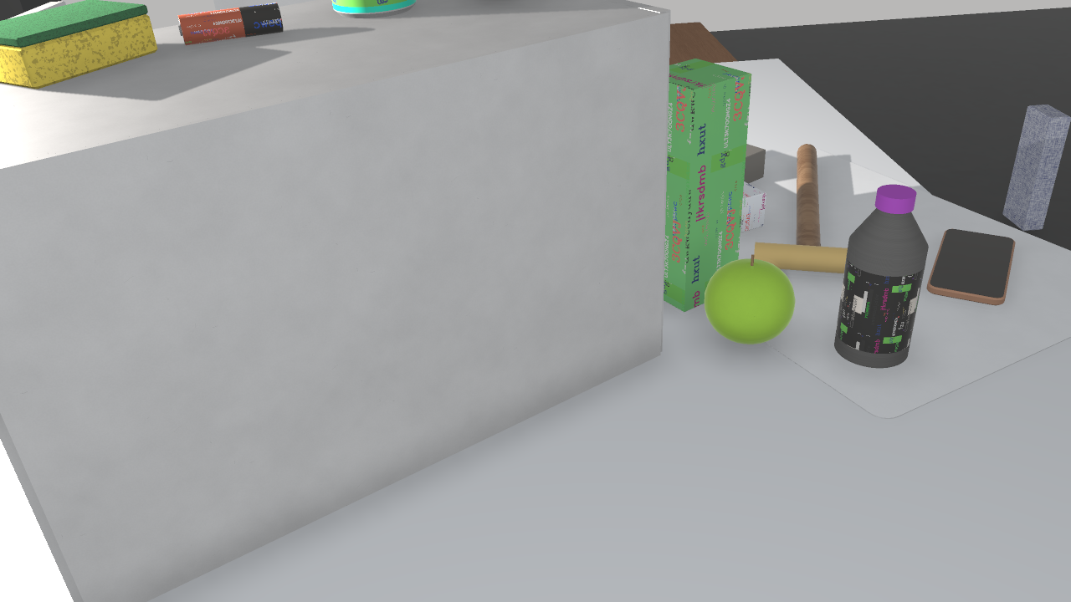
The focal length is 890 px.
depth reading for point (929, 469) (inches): 26.1
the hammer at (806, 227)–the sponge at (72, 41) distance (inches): 27.9
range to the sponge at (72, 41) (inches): 22.7
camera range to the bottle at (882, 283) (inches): 28.9
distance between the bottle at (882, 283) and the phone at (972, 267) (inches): 9.1
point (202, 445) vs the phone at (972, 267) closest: point (202, 445)
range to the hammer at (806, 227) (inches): 37.8
